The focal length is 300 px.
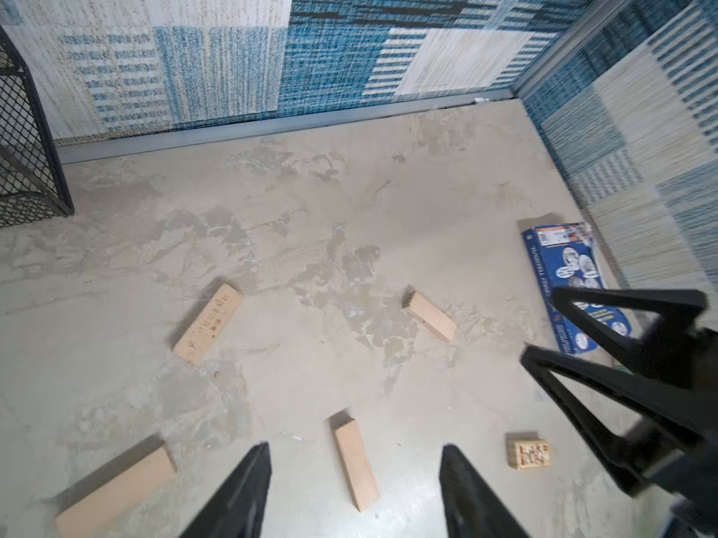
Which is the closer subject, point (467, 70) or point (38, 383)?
point (38, 383)

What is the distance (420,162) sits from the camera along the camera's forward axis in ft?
1.57

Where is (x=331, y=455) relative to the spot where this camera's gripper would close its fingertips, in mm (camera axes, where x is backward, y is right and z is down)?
(-226, -27, 135)

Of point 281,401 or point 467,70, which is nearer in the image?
point 281,401

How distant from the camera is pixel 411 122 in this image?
0.50 meters

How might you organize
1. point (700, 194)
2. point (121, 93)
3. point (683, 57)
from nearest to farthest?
1. point (121, 93)
2. point (683, 57)
3. point (700, 194)

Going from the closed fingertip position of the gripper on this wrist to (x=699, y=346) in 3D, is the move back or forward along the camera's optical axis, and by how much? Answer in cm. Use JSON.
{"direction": "forward", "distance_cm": 8.6}

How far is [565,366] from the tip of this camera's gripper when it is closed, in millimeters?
143

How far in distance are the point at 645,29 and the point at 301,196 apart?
24.88 inches

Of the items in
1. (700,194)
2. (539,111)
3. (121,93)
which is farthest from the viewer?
(539,111)

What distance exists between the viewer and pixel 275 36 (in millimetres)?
323

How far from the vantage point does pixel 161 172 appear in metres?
0.33

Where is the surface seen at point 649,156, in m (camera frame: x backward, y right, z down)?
(-0.544, 0.523, -0.190)

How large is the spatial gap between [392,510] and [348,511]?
0.05 m

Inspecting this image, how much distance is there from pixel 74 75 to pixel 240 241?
19.8cm

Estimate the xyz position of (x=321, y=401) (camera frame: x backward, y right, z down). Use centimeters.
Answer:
(-33.1, -4.1, 13.4)

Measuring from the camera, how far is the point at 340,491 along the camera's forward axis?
1.036ft

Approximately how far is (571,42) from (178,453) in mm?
851

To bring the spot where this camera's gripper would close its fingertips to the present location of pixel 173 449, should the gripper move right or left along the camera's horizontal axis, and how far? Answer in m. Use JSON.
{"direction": "left", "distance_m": 0.164}

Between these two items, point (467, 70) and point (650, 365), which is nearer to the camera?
point (650, 365)

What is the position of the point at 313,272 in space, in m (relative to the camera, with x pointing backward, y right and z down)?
(-0.366, -0.056, 0.003)

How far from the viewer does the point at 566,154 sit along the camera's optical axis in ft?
2.15

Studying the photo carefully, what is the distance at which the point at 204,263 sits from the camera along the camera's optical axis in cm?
32.2

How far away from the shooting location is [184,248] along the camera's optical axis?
12.51 inches

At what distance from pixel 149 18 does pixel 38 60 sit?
96 millimetres

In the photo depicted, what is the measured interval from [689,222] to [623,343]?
0.51m

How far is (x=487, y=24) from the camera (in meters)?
0.46
